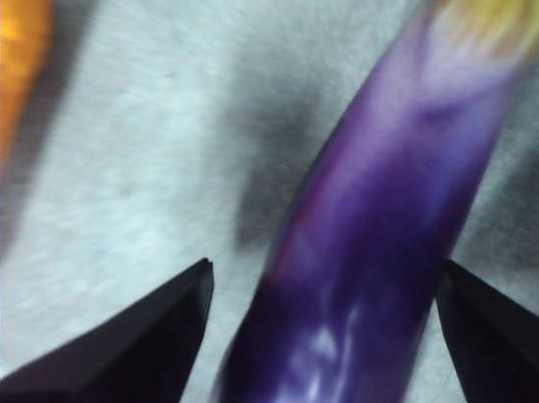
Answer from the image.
> State the distance between the gripper fingertips and the eggplant at (330, 329). Answer in centimetres.
~3.1 centimetres
